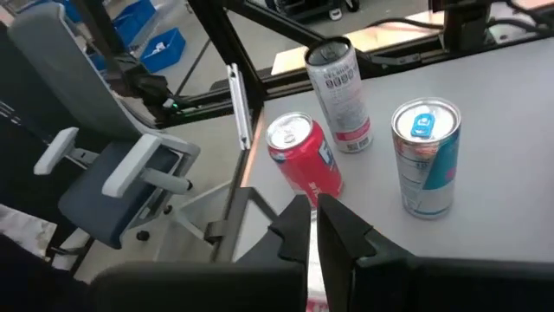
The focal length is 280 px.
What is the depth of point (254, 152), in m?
0.49
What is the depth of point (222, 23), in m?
0.45
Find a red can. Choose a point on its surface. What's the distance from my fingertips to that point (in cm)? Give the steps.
Where the fingertips would meet: at (305, 205), depth ≈ 10.9 cm
Red can: at (300, 154), depth ≈ 29.4 cm
Forward = object depth − fingertip depth = 29.4 − 10.9 = 18.5 cm
Right of the fingertips ≈ 1.3 cm
Down from the fingertips ≈ -2.2 cm
Distance = √(forward² + right² + down²) = √(18.5² + 1.3² + (-2.2)²) = 18.7 cm
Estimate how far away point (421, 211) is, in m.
0.30
